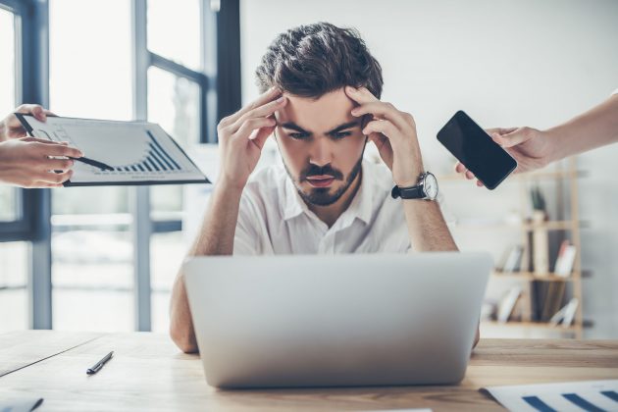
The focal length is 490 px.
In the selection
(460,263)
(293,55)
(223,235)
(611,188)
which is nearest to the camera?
(460,263)

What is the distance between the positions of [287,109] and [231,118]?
6.6 inches

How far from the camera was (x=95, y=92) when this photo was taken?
2.94 m

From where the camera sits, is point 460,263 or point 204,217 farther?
point 204,217

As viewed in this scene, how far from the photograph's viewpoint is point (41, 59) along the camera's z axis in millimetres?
2447

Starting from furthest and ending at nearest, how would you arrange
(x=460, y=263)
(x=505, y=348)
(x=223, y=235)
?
1. (x=223, y=235)
2. (x=505, y=348)
3. (x=460, y=263)

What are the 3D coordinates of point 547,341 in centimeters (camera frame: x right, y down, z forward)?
(52, 30, 108)

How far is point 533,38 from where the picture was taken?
3.60 meters

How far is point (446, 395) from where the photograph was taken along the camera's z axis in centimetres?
73

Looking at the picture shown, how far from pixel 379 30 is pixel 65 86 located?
2338 mm

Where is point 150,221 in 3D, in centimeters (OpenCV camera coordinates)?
(-102, 10, 315)

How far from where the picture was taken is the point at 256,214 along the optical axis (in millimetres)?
1534

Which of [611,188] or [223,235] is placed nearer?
[223,235]

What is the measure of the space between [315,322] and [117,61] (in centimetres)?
288

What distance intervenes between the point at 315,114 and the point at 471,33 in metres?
2.78

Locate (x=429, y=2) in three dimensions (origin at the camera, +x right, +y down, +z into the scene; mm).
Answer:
(926, -1569, 3785)

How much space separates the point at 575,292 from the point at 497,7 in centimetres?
215

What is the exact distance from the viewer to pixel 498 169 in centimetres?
120

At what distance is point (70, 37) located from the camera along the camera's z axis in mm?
2727

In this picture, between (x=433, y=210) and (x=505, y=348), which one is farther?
(x=433, y=210)

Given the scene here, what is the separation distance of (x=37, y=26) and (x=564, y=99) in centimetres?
339

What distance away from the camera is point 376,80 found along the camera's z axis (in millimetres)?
1601

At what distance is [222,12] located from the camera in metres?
4.00
